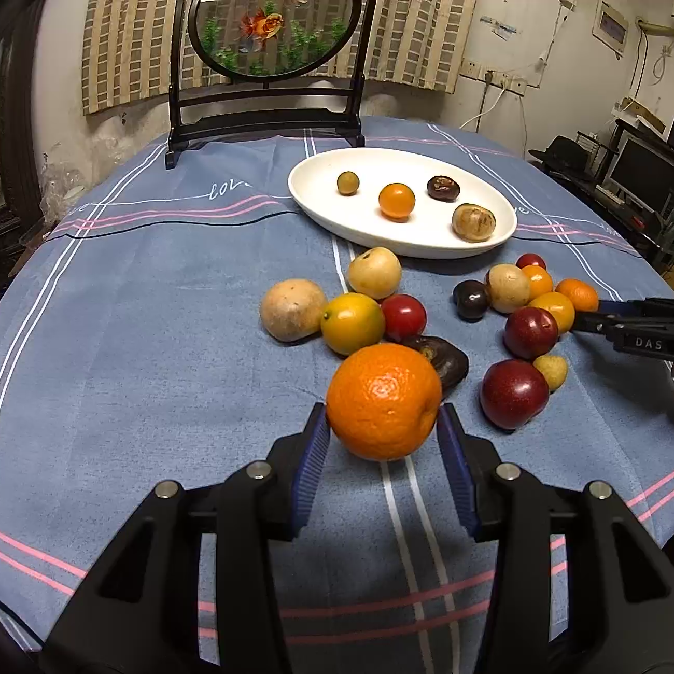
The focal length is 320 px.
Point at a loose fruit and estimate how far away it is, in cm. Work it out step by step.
Position in the image: (377, 311)
Opposite edges: (322, 335), (381, 308)
Size in pixels = sqrt((381 - 322)^2 + (335 - 308)^2) = 65 px
Real size: about 3.8 cm
Distance = focal length * real size / size in pixels = 320 * 3.8 / 65 = 18.7 cm
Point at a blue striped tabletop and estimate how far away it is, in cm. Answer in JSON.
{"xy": [123, 363], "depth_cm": 16.1}
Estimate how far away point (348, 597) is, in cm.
9.9
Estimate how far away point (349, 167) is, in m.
0.383
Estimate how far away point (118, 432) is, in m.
0.131
